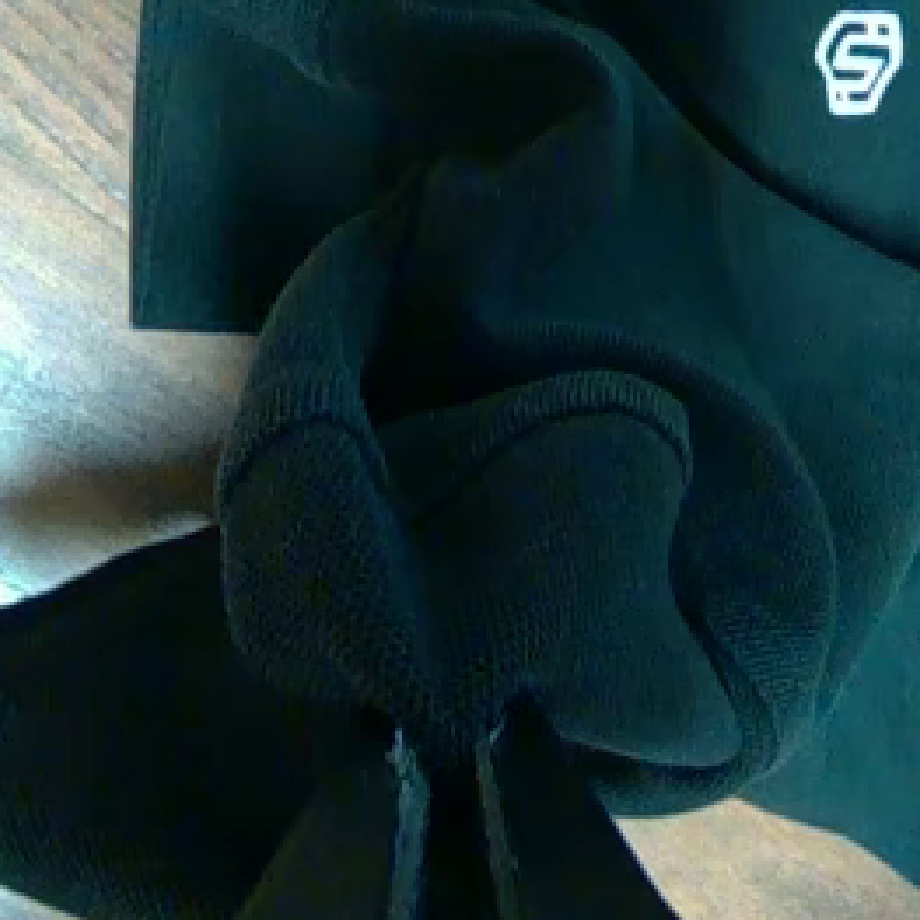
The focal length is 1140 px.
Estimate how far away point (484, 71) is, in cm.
23.2
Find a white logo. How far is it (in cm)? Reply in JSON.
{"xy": [858, 50], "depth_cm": 26.4}
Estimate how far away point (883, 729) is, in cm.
28.2
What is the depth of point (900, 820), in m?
0.289
